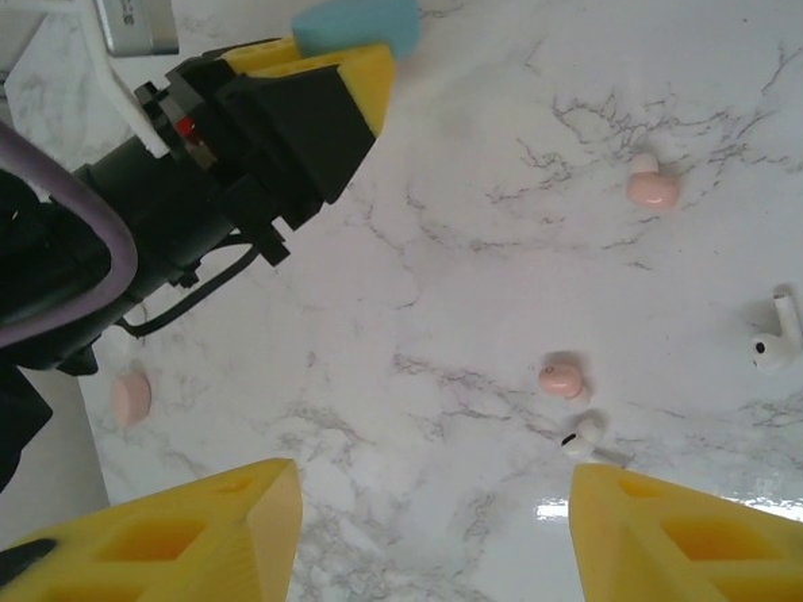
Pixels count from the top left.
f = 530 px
Seen from the wrist camera, if the arm fetches the pinkish earbud seen at column 653, row 190 and brings it back to the gripper's starting point, is the trip out a move to the left?
[A] no [B] yes
A
If a printed copy of the photo were rotated by 180 degrees twice, where would the whitish earbud seen at column 773, row 352 be, right or left?
[A] left [B] right
B
Where should a robot be, left or right of the pinkish earbud seen at column 653, row 190, to pull it away from the side edge of the picture it's nearest?
[A] left [B] right
A
Is the statement 'the whitish earbud seen at column 773, row 352 is to the right of the gripper, as the camera sees it' true or false?
[A] false [B] true
B
